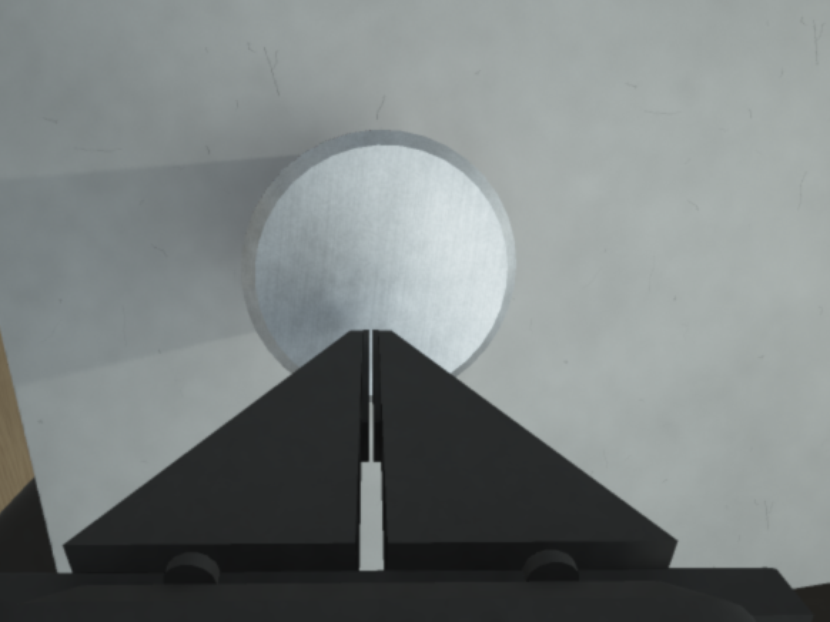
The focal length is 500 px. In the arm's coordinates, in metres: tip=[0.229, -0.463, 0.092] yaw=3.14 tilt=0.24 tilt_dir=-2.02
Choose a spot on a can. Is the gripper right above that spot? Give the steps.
Can: pixel (378, 251)
Going straight down, the gripper lands at: (362, 320)
Error right in the picture ≈ 0.005 m
Error up in the picture ≈ 0.018 m
Picture right, in the arm's axes = (cos(yaw), sin(yaw)) = (cos(3.14), sin(3.14)) = (-1.000, 0.002)
Picture up, in the arm's axes = (-sin(yaw), cos(yaw)) = (-0.002, -1.000)
Move = error right × picture right + error up × picture up = 0.005 × (-1.000, 0.002) + 0.018 × (-0.002, -1.000) = (-0.005, -0.018) m
Target = tip + move = (0.229, -0.463) + (-0.005, -0.018) = (0.224, -0.481) m
Distance to move = √((-0.005)² + (-0.018)²) = 0.019 m
Lined up (within 0.02 m)? 0.019 < 0.02, so yes
